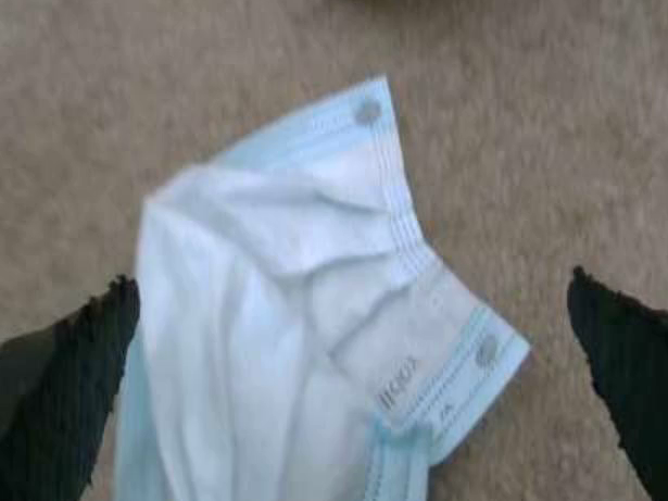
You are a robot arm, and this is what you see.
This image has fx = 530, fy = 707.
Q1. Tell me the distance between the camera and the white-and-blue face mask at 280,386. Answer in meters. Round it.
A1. Approx. 0.14m

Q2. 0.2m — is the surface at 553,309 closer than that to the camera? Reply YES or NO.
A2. YES

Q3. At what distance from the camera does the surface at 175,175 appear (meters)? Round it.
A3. Approx. 0.19m

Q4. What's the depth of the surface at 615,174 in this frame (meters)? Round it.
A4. Approx. 0.17m

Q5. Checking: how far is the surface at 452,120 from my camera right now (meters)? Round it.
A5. Approx. 0.19m

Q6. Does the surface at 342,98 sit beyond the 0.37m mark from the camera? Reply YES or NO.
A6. NO

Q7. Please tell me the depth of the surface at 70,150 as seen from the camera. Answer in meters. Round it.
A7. Approx. 0.20m

